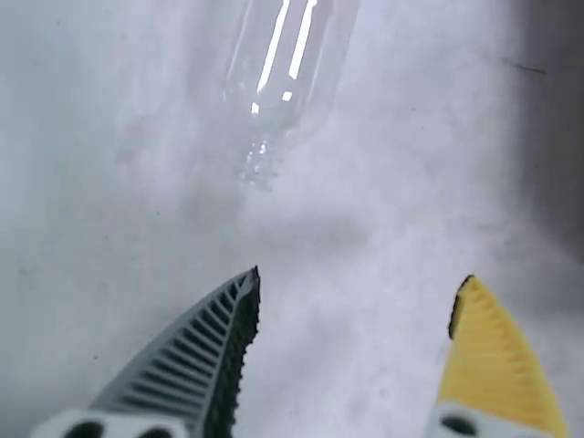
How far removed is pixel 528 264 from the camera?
0.531 feet

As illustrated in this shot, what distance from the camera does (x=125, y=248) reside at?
165 mm

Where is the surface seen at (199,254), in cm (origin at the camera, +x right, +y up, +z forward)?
(-3.7, -1.4, 16.4)

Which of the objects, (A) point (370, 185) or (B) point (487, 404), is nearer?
(B) point (487, 404)

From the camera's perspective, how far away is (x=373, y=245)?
16.4cm

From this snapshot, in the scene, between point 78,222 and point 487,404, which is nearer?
point 487,404

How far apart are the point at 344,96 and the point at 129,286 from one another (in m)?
0.116

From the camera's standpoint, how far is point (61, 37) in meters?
0.177

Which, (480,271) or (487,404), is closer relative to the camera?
(487,404)

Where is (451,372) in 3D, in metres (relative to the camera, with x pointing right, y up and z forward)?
(0.034, -0.033, 0.089)

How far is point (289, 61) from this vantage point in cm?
17.4

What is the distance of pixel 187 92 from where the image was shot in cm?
17.3

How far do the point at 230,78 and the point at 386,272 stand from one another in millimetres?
103

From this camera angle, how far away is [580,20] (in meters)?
0.175

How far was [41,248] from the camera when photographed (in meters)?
0.165

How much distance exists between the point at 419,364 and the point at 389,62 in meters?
0.123

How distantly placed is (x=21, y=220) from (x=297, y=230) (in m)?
0.111

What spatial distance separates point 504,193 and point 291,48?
4.17 inches

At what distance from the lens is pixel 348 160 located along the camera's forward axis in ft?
0.553

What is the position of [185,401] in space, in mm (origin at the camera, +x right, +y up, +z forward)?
(-21, -36, 82)
